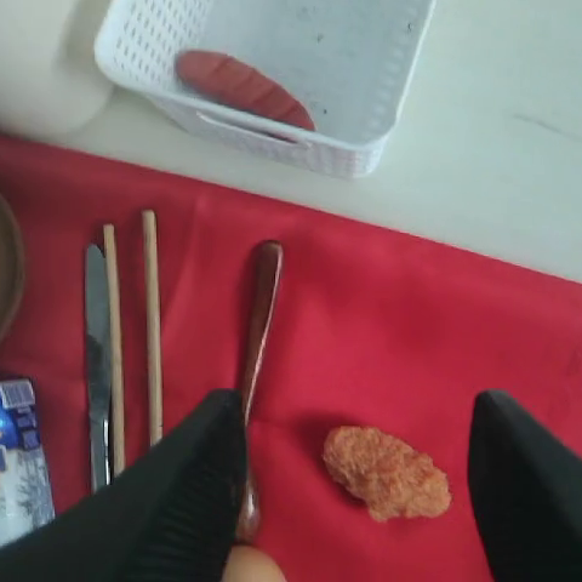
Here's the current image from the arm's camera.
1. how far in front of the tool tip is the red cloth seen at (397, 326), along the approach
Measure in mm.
205 millimetres.
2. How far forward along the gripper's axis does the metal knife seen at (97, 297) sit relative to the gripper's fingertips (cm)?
22.0 centimetres.
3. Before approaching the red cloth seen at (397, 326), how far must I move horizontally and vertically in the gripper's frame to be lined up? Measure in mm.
25 millimetres right and 76 millimetres down.
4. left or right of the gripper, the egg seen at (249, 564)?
Left.
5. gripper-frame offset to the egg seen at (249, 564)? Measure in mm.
53 millimetres left, 172 millimetres down and 132 millimetres forward.
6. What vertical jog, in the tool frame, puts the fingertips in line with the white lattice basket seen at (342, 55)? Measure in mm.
67 millimetres up.
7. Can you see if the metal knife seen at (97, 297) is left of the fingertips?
Yes.
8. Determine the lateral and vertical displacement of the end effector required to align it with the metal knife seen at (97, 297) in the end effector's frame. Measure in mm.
148 millimetres left and 64 millimetres down.
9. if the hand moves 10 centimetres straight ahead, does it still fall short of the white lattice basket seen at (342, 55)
Yes.
